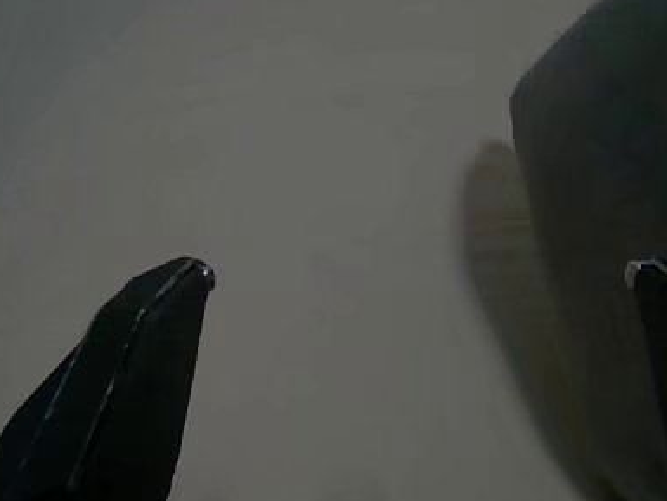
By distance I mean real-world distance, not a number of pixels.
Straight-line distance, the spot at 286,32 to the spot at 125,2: 18.8 cm.
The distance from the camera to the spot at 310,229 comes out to 49.5 cm.
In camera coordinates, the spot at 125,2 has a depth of 77.2 cm.
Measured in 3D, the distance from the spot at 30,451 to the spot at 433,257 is 41.5 cm.
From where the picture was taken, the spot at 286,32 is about 73.7 cm away.
